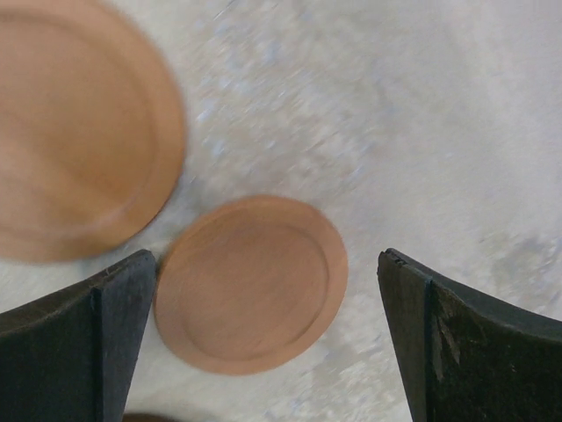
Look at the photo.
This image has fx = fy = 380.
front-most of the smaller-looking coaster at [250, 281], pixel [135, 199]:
Pixel [135, 199].
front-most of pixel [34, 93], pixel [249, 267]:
Pixel [34, 93].
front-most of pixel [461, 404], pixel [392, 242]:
Pixel [461, 404].
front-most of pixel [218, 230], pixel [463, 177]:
Pixel [218, 230].
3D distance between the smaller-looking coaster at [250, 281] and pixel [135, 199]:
2.4 in.
